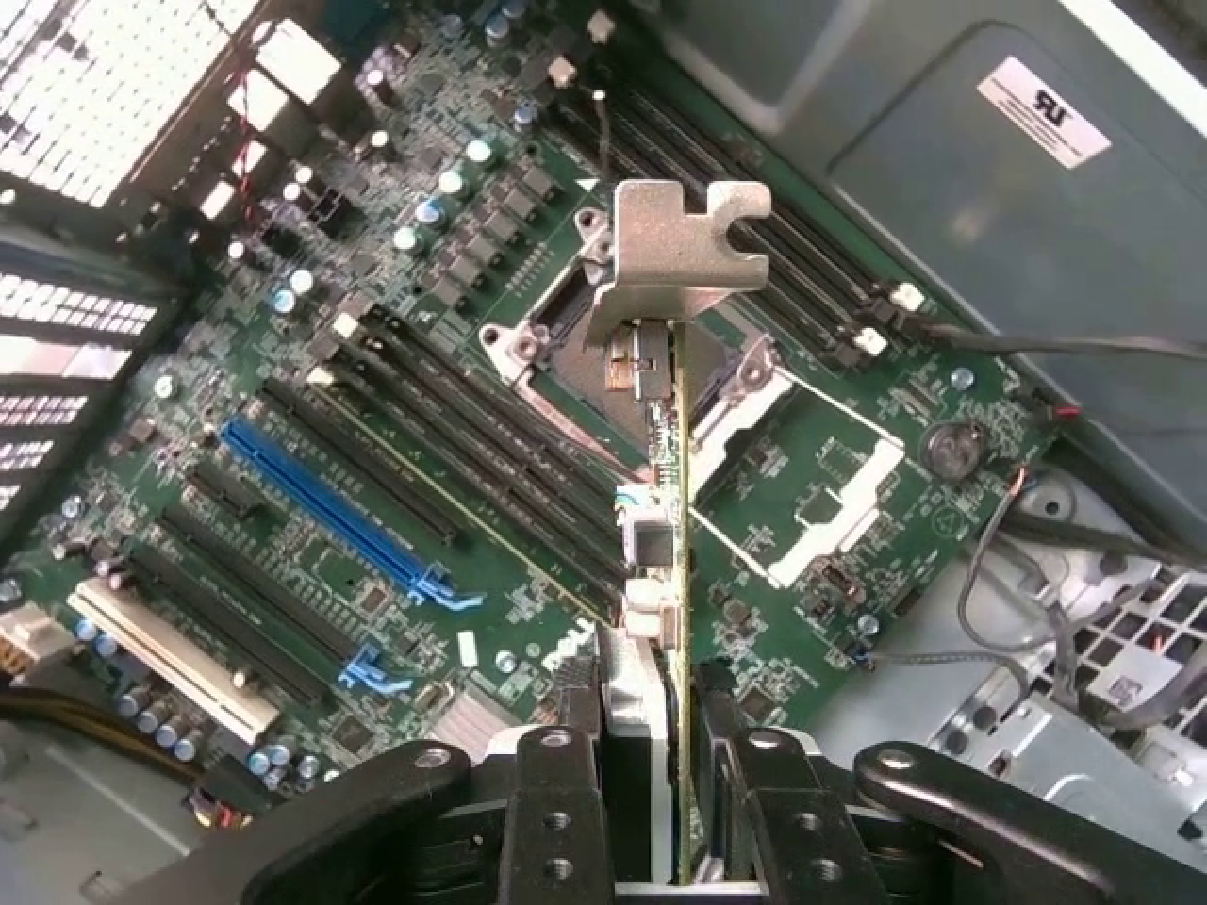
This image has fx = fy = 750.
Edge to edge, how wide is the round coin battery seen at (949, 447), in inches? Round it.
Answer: 1 inch
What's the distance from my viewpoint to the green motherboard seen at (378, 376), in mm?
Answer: 274 millimetres
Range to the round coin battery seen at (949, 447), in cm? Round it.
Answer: 28 centimetres
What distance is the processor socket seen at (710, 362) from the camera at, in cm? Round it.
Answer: 28 centimetres
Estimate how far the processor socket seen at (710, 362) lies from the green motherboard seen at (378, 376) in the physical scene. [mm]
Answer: 123 millimetres
